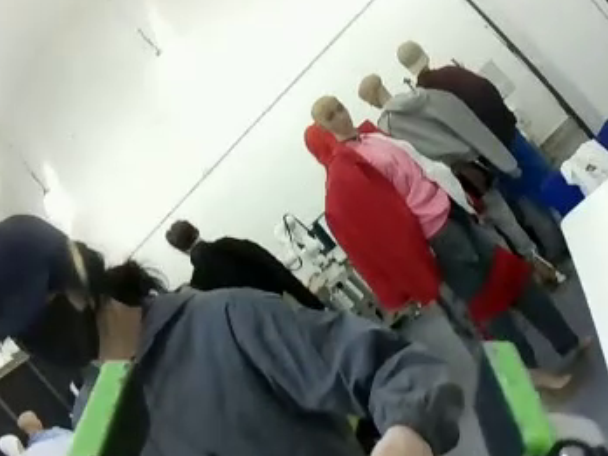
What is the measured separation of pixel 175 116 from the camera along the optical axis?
16.188 feet

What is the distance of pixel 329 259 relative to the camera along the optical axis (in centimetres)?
495.0

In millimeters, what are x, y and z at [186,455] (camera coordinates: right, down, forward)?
(-170, 334, 870)

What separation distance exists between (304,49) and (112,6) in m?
1.628

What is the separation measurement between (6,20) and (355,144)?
4034mm

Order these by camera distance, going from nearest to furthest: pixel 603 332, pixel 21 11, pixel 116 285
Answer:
pixel 116 285, pixel 603 332, pixel 21 11

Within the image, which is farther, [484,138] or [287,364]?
[484,138]

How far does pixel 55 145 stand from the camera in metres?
5.259

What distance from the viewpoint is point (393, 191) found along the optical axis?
2.434m

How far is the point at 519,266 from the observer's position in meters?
2.416

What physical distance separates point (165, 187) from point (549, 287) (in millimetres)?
3249

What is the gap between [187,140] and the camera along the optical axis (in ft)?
16.349

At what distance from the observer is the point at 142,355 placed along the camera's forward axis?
0.915 meters

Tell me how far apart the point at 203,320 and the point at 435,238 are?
1.621 m

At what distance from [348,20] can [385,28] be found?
27.5 centimetres

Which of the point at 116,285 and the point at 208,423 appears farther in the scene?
the point at 116,285

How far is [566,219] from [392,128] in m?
1.641

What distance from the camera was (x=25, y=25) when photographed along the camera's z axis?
16.116 feet

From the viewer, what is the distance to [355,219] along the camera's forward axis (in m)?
2.473

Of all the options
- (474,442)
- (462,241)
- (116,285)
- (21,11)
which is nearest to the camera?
(116,285)

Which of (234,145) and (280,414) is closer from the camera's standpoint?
(280,414)

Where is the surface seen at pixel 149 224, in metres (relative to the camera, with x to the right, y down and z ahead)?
(-1.334, -0.022, 5.324)

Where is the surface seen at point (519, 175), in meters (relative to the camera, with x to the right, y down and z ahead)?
(1.143, -0.266, 3.188)
